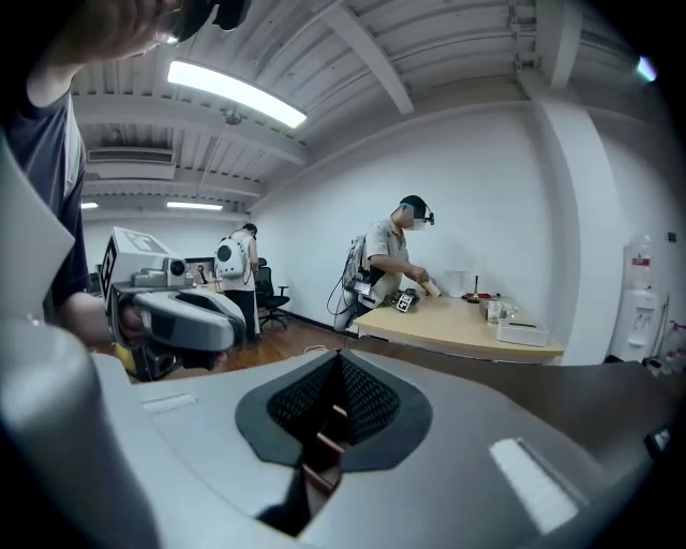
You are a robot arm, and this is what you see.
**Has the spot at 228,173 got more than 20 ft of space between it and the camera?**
No

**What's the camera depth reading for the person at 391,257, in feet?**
3 ft

